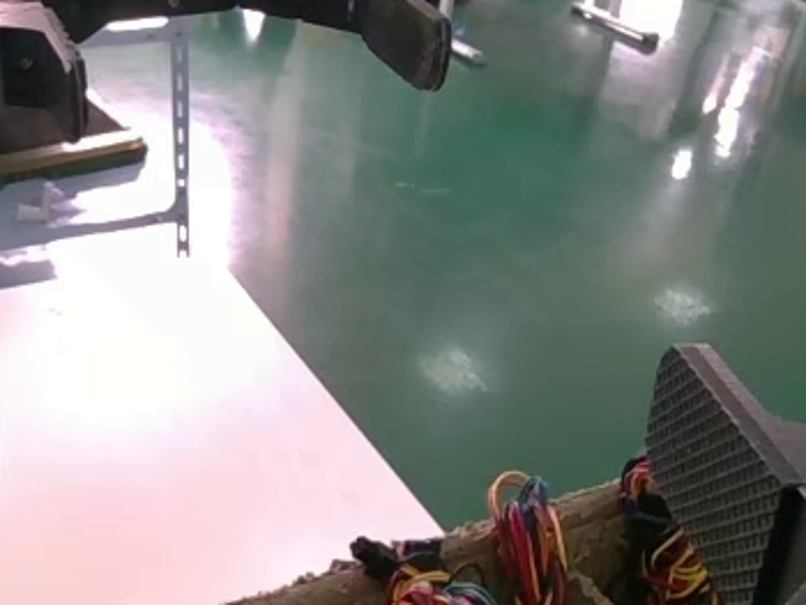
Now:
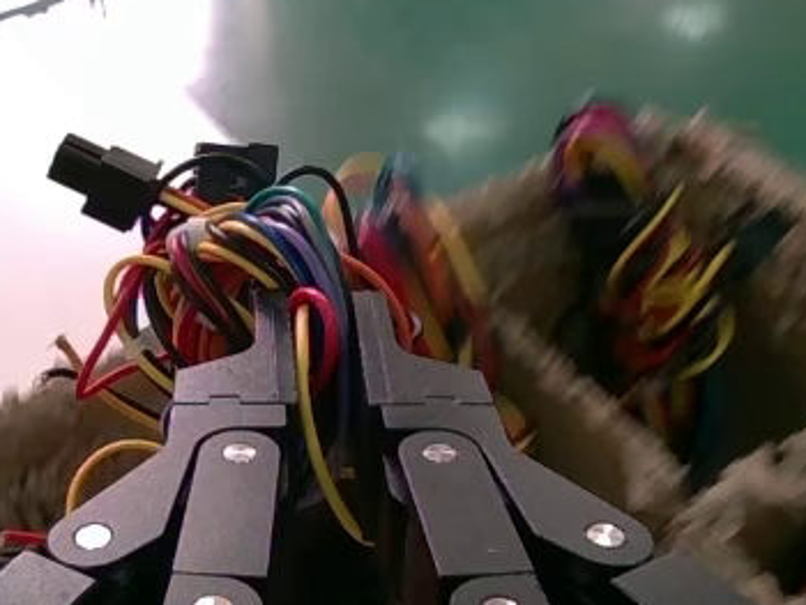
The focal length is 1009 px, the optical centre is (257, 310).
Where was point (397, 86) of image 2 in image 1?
[420, 331]
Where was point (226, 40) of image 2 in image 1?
[273, 265]
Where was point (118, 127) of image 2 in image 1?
[235, 358]
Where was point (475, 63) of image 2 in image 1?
[491, 322]
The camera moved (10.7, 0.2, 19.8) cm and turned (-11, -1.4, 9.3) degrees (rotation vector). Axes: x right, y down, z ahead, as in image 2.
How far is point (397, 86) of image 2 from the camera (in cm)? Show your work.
In image 1: (420, 331)
Lens distortion: small
Corrected for the turn = (420, 331) rotated by (11, 1.4, -9.3) degrees = (434, 107)
Parallax in x = 434 - 397 = 37 px
Pixels from centre = 434 - 257 = 177 px
Depth = (focal length · move right - pixels from centre · move ahead) / parallax = (1009 · 10.7 - 177 · 19.8) / 37 = (10796.3 - 3504.6) / 37 = 7291.7 / 37 = 197.1 cm
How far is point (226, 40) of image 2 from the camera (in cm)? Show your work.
In image 1: (273, 265)
Lens distortion: small
Corrected for the turn = (273, 265) rotated by (11, 1.4, -9.3) degrees = (275, 63)
Parallax in x = 275 - 226 = 49 px
Pixels from centre = 275 - 257 = 18 px
Depth = (focal length · move right - pixels from centre · move ahead) / parallax = (1009 · 10.7 - 18 · 19.8) / 49 = (10796.3 - 356.4) / 49 = 10439.9 / 49 = 213.1 cm
